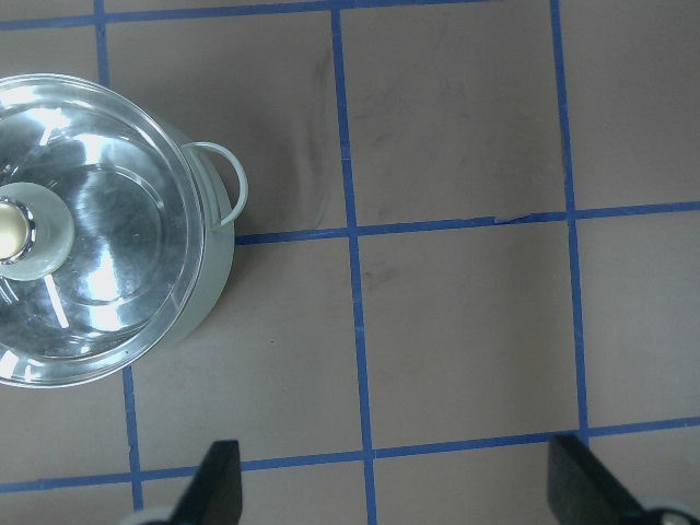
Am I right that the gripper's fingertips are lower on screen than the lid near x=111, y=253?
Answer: yes
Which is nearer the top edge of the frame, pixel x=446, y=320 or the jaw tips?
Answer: pixel x=446, y=320
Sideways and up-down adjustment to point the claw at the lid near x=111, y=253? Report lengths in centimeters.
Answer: 24.4 cm left, 3.7 cm up
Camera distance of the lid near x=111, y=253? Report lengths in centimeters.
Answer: 48.2 cm
